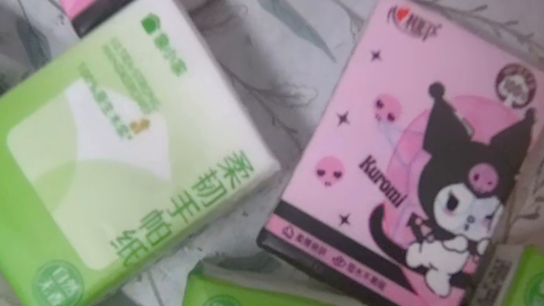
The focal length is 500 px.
Prompt: From this photo, how wide is the pink cartoon tissue packet at (x=392, y=209)?
A. 4.4 inches B. 2.0 inches
Response: B

Prompt: What depth would a depth sensor at the camera report for the pink cartoon tissue packet at (x=392, y=209)?
A. 9.3 inches B. 17.7 inches C. 33.4 inches D. 4.9 inches
Response: D

